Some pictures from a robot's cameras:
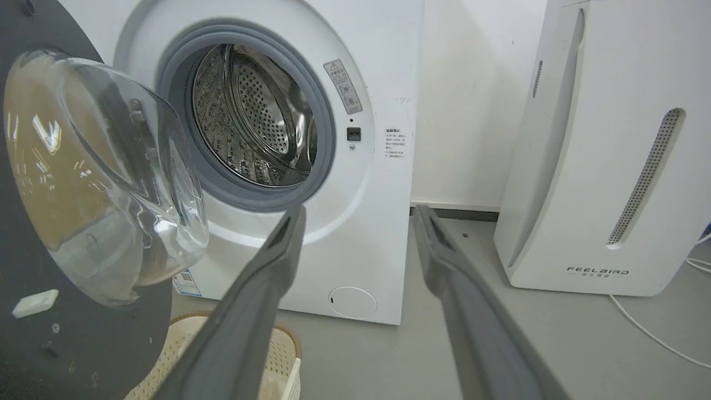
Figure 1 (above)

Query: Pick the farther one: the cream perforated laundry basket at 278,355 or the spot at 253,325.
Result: The cream perforated laundry basket at 278,355
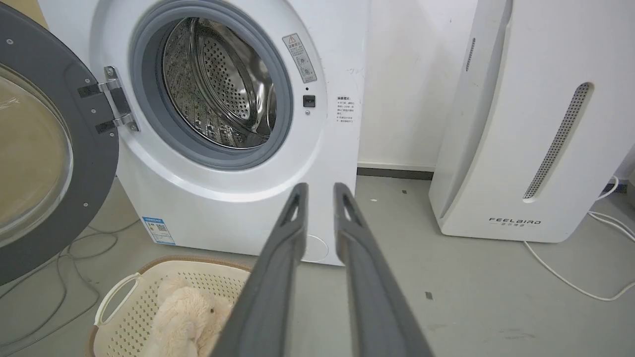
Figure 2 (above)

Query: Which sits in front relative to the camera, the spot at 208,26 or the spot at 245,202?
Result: The spot at 245,202
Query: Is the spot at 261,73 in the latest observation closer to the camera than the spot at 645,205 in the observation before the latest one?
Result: No
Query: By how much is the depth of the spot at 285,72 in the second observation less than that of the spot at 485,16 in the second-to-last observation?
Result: 28.8 cm
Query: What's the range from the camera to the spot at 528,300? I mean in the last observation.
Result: 61.0 cm
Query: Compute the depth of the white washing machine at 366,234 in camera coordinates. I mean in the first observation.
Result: 52.2 cm
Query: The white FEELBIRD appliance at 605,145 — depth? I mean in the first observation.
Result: 50.8 cm
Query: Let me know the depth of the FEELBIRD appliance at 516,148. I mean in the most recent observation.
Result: 57.8 cm
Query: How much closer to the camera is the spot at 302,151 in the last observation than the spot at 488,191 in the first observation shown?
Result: 44.9 cm
